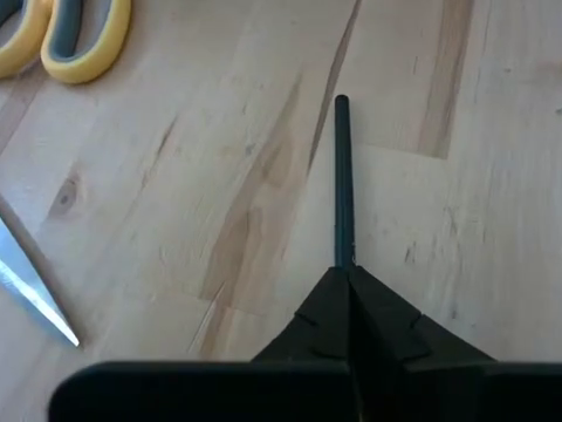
The estimated depth of the thin dark brush seen at [342, 176] from the camera is 127 mm.
In the real scene, the thin dark brush seen at [342, 176] and the point at [169, 270] are separated by 67 mm, point to point.
From the point at [112, 61] to the point at [372, 82] it is 109 mm.
The point at [169, 270] has a depth from the camera of 131 mm.
From the look of it, the point at [112, 61] is 166 mm from the camera.
In camera coordinates, the point at [148, 21] has a depth of 171 mm.
The distance from the camera to the point at [505, 124] is 126 mm.
